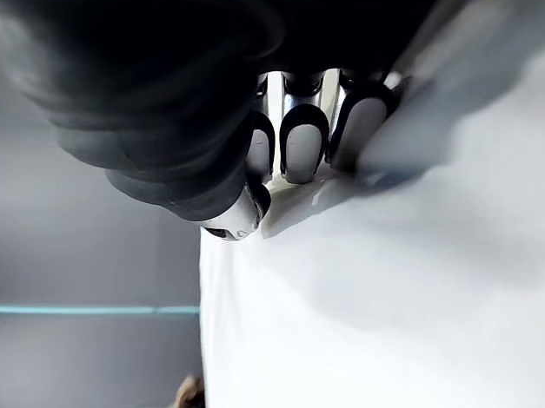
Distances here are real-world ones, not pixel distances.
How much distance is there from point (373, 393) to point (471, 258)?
0.050 m

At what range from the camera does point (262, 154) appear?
0.345 feet

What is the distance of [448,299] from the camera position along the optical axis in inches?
2.89

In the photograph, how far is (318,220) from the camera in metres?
0.119

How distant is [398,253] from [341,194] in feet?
0.112

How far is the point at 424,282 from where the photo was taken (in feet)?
0.261

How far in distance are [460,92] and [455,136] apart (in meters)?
0.013

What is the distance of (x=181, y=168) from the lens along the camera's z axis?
0.203ft

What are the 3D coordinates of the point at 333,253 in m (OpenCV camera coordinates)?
(0.025, 0.021, 0.109)

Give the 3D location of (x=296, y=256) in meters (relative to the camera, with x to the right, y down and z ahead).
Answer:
(0.012, 0.025, 0.124)

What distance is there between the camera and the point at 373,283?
0.302 ft

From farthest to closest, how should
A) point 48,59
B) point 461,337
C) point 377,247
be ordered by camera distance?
point 377,247
point 461,337
point 48,59

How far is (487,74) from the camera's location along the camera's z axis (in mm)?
72

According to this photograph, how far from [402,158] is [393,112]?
1.8cm

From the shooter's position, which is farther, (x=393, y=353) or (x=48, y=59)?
(x=393, y=353)

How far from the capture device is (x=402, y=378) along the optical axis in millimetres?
73

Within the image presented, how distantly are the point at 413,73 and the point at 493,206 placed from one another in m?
0.051

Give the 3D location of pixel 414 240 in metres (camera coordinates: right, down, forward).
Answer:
(0.046, 0.012, 0.085)

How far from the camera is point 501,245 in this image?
6.7 cm

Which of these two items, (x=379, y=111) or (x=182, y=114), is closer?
(x=182, y=114)

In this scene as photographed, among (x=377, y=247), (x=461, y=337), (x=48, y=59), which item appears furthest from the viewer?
(x=377, y=247)

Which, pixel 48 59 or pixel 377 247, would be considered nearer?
pixel 48 59

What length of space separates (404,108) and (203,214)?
0.078 metres
